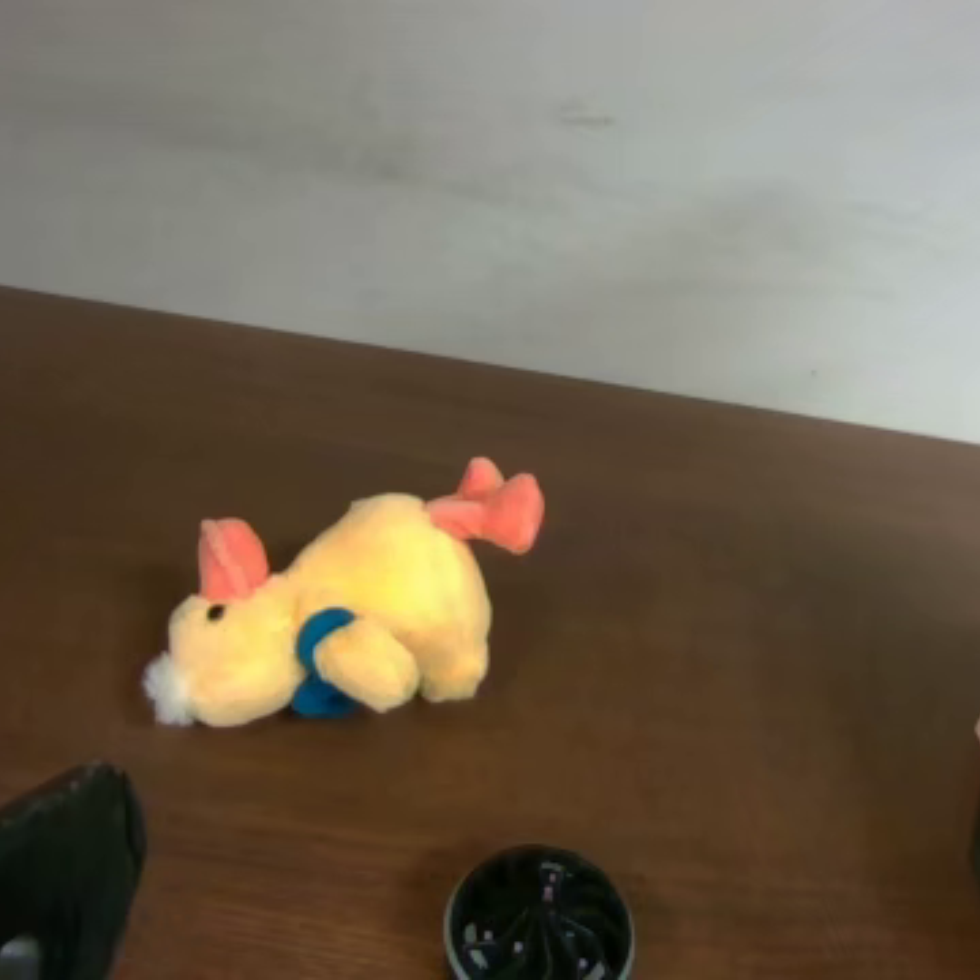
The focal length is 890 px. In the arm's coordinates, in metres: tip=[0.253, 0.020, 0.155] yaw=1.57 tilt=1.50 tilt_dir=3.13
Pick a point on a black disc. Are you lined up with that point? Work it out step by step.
Black disc: pixel (540, 924)
Spot straight below the gripper: below the image
Offset right in the image ~ 0.015 m
Offset up in the image ~ 0.081 m
Image right, in the arm's axes = (cos(yaw), sin(yaw)) = (cos(1.57), sin(1.57)) = (0.001, 1.000)
Image up, in the arm's axes = (-sin(yaw), cos(yaw)) = (-1.000, 0.001)
Move = offset right * image right + offset up * image up = 0.015 * (0.001, 1.000) + 0.081 * (-1.000, 0.001) = (-0.081, 0.015) m
New position = tip + move = (0.253, 0.020) + (-0.081, 0.015) = (0.172, 0.035) m
Distance to move = sqrt((-0.081)**2 + 0.015**2) = 0.082 m
Lined up (within 0.02 m)? 0.082 >= 0.02, so no
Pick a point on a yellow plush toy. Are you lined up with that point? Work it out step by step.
Yellow plush toy: pixel (322, 638)
Spot straight below the gripper: below the image
Offset right in the image ~ -0.064 m
Offset up in the image ~ 0.169 m
Image right, in the arm's axes = (cos(yaw), sin(yaw)) = (cos(1.57), sin(1.57)) = (0.001, 1.000)
Image up, in the arm's axes = (-sin(yaw), cos(yaw)) = (-1.000, 0.001)
Move = offset right * image right + offset up * image up = -0.064 * (0.001, 1.000) + 0.169 * (-1.000, 0.001) = (-0.169, -0.064) m
New position = tip + move = (0.253, 0.020) + (-0.169, -0.064) = (0.084, -0.044) m
Distance to move = sqrt((-0.169)**2 + (-0.064)**2) = 0.181 m
Lined up (within 0.02 m)? 0.181 >= 0.02, so no
